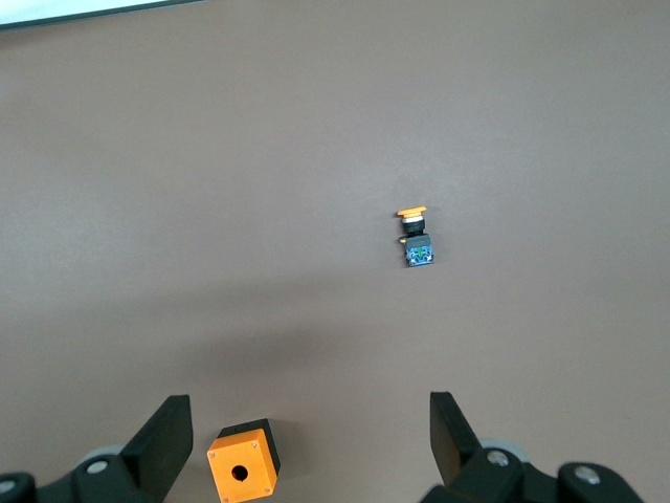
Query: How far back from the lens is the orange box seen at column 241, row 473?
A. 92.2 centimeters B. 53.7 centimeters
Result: B
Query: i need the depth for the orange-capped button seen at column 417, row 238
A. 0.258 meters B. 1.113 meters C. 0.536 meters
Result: C
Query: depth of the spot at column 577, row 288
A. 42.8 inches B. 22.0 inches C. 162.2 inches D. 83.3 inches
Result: B
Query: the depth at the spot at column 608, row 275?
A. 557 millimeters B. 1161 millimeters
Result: A
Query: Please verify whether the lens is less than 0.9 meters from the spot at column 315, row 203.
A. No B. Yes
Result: B
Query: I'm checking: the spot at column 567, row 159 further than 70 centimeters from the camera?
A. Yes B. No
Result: B
